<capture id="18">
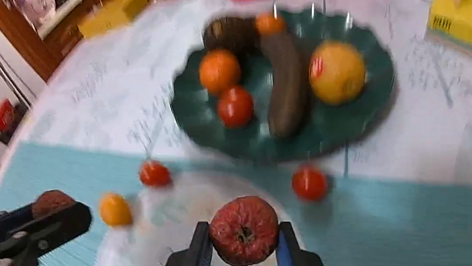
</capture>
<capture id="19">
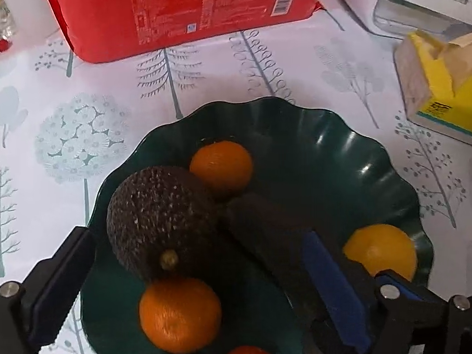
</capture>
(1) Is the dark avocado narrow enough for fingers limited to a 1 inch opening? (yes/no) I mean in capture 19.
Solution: no
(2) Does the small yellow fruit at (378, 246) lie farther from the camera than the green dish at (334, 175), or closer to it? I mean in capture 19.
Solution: closer
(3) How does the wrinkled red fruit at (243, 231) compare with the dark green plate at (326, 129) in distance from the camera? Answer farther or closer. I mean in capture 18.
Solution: closer
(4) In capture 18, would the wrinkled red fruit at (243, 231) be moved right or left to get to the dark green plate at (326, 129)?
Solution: right
